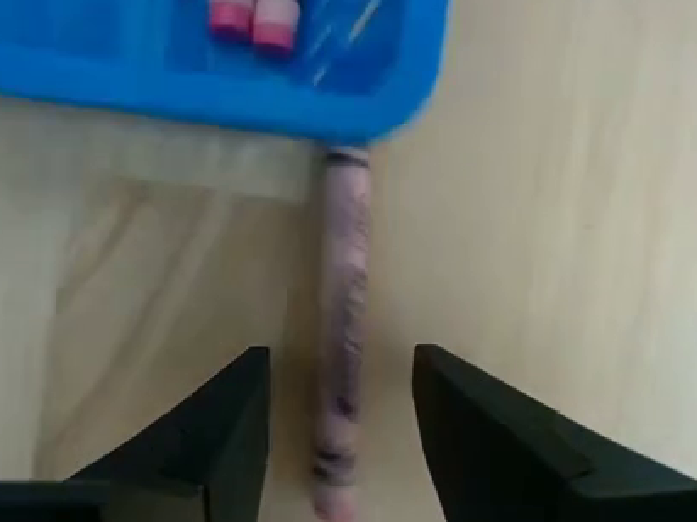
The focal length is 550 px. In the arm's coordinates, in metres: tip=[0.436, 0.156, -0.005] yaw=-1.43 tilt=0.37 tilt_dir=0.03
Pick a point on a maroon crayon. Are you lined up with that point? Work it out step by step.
Maroon crayon: at (343, 268)
Where the gripper would land: (351, 364)
Offset right in the picture ≈ -0.001 m
Offset up in the picture ≈ 0.018 m
Picture right, in the arm's axes = (cos(yaw), sin(yaw)) = (cos(-1.43), sin(-1.43)) = (0.140, -0.990)
Picture up, in the arm's axes = (-sin(yaw), cos(yaw)) = (0.990, 0.140)
Move = offset right × picture right + offset up × picture up = -0.001 × (0.140, -0.990) + 0.018 × (0.990, 0.140) = (0.018, 0.004) m
Goal = tip + move = (0.436, 0.156) + (0.018, 0.004) = (0.454, 0.160) m
Distance to move = √(0.018² + 0.004²) = 0.018 m
Lined up (within 0.02 m)? 0.018 < 0.02, so yes
